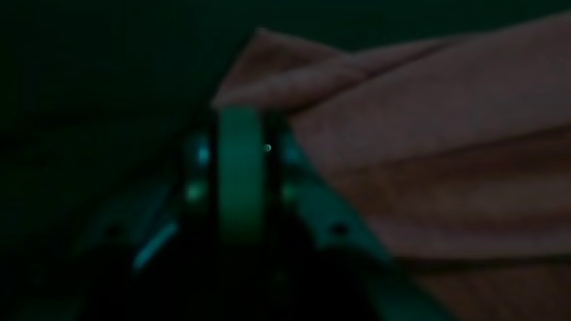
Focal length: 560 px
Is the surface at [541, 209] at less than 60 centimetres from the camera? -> yes
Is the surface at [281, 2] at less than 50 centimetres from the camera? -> yes
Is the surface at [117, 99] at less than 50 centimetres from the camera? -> yes
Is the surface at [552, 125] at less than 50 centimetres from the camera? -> yes
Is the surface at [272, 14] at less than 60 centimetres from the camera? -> yes
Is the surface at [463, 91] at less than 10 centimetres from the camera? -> no
